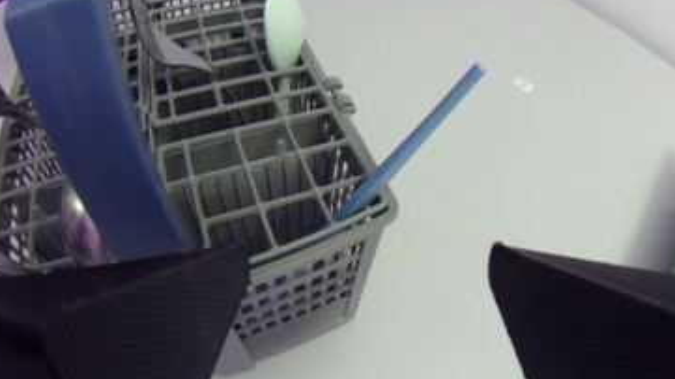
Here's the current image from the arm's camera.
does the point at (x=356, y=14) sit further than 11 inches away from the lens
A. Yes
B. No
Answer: A
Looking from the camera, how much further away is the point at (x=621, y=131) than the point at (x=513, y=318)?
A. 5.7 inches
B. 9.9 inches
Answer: B
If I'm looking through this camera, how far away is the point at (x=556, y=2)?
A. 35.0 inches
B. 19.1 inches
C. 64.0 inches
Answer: B
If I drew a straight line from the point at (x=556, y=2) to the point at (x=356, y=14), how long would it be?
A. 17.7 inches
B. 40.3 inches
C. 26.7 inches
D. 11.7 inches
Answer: D
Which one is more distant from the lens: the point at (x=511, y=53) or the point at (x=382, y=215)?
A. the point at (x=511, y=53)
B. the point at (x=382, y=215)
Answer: A
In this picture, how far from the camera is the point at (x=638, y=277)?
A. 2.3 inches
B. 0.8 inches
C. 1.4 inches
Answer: A
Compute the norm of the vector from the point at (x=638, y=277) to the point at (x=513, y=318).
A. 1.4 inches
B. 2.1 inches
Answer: A
